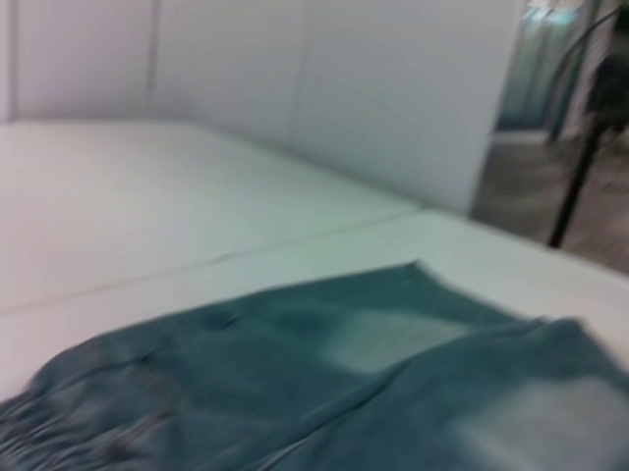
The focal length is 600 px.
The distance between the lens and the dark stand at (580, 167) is 1.729 m.
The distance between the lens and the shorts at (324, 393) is 0.428 m.
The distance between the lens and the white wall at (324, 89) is 1.141 m.
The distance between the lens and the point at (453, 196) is 1.029 m.
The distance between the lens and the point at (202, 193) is 0.839 m.
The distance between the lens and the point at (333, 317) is 0.541 m.
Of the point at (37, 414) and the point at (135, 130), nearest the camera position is the point at (37, 414).
